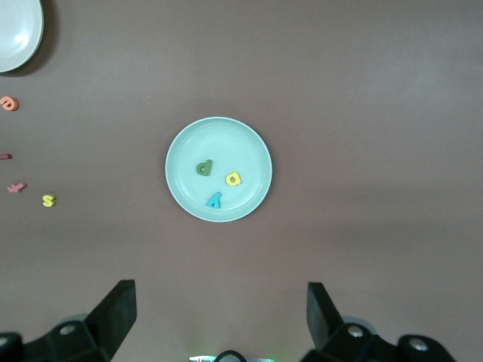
With respect to the gripper, is the plate at (222, 139) located on the left or on the right? -> left
How far ahead of your fingertips is the plate at (222, 139), counting only the way the gripper faces in cm? Leave out the unit. -> 39.8
